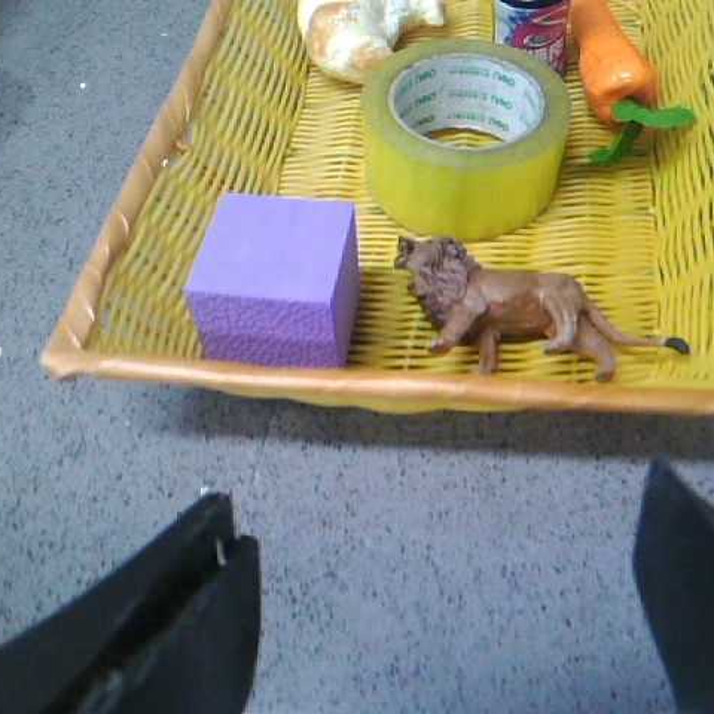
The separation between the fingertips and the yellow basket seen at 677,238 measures 11.4 inches.
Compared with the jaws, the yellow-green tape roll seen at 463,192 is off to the right.
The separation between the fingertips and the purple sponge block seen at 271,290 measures 7.6 inches.
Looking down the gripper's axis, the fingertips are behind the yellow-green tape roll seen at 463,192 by 10.5 inches.
